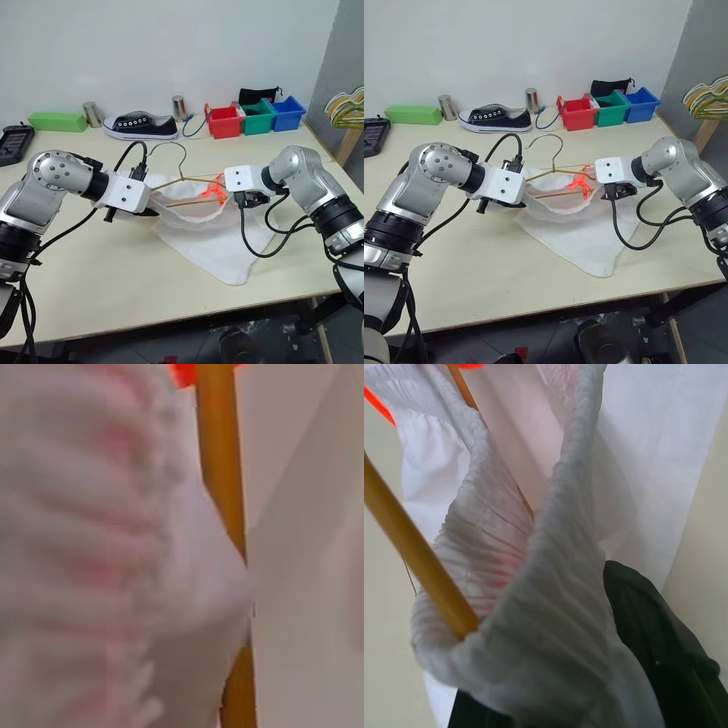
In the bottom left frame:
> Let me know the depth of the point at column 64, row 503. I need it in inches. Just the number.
2.9
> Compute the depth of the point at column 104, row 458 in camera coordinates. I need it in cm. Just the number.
7.8
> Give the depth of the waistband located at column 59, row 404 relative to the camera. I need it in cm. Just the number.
7.4
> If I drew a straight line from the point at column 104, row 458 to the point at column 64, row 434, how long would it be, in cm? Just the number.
0.6
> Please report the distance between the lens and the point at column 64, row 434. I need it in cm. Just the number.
7.4
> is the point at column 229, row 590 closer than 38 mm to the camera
no
